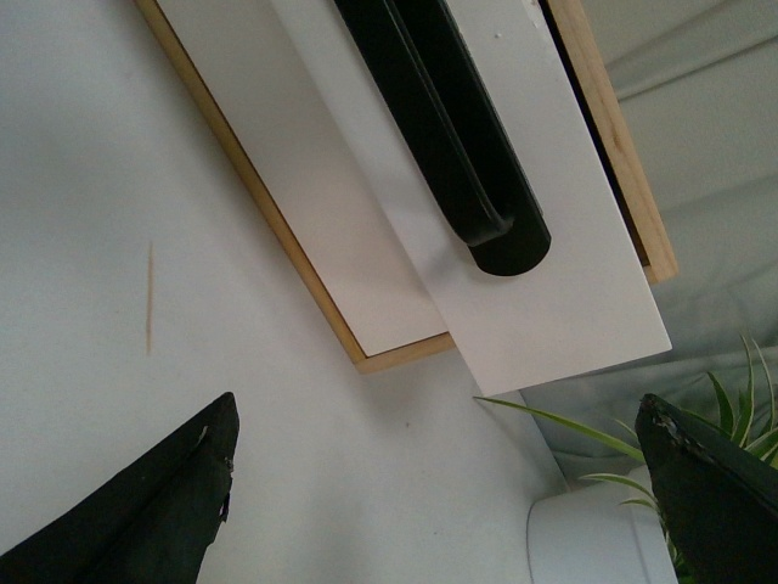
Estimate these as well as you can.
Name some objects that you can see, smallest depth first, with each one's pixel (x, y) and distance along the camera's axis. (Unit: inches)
grey curtain: [695, 83]; 16.2 in
white plant pot: [585, 535]; 18.2 in
green spider plant: [736, 422]; 18.9 in

